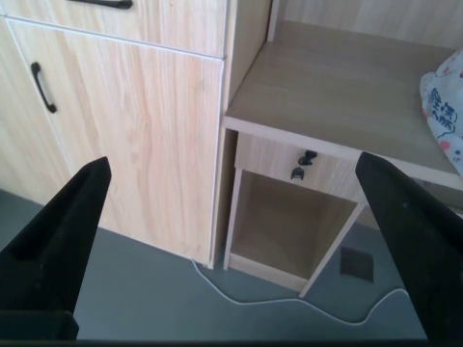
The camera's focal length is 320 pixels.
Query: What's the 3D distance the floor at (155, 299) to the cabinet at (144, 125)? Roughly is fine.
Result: I get 24 inches.
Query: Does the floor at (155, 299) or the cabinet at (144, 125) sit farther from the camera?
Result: I'd go with the floor.
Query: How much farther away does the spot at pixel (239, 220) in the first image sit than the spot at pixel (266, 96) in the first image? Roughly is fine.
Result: My estimate is 12 inches.
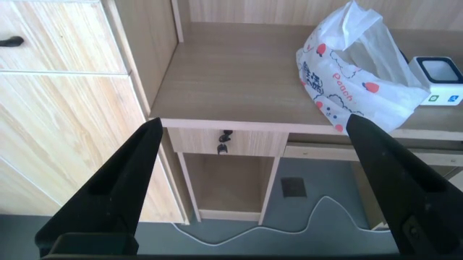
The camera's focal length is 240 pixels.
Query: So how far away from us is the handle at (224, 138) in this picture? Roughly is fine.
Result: Maybe 21 inches.
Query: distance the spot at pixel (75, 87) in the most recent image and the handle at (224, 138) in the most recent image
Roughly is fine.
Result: Straight line: 12 inches.
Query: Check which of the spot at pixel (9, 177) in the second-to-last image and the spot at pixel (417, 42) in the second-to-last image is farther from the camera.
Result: The spot at pixel (9, 177) in the second-to-last image sits farther back.
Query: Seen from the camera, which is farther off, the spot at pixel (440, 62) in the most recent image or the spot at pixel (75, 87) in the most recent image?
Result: It would be the spot at pixel (440, 62) in the most recent image.
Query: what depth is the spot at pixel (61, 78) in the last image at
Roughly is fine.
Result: It's about 17 inches away.
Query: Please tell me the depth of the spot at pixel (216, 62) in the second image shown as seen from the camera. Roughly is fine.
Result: Estimated at 25 inches.
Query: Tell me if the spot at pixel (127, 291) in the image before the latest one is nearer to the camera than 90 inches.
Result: Yes.
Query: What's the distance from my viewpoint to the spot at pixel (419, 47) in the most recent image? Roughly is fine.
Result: Depth: 27 inches.
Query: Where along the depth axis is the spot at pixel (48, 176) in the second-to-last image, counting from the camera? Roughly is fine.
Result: I'd estimate 36 inches.
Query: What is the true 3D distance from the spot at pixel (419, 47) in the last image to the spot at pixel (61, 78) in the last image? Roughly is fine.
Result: Estimated: 36 inches.
